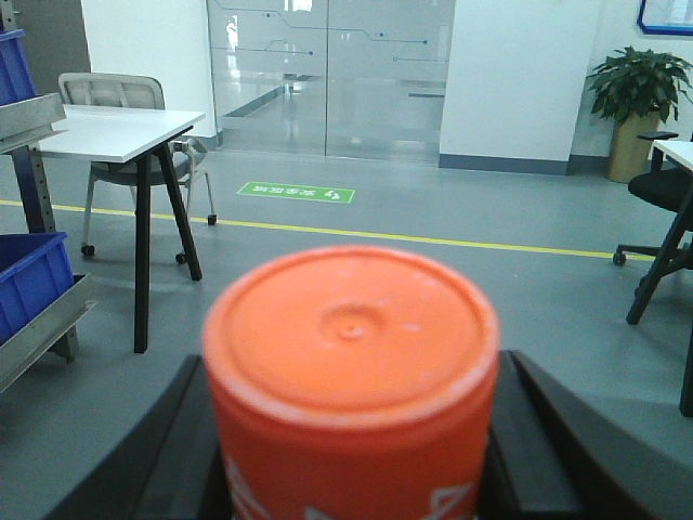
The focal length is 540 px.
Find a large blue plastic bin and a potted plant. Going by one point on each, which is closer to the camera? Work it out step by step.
Large blue plastic bin: at (35, 262), depth ≈ 147.5 cm
Potted plant: at (639, 86), depth ≈ 364.5 cm
Depths: 147.5 < 364.5
Closer: large blue plastic bin
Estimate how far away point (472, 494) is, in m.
0.079
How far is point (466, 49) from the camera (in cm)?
383.1
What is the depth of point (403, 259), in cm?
9.6
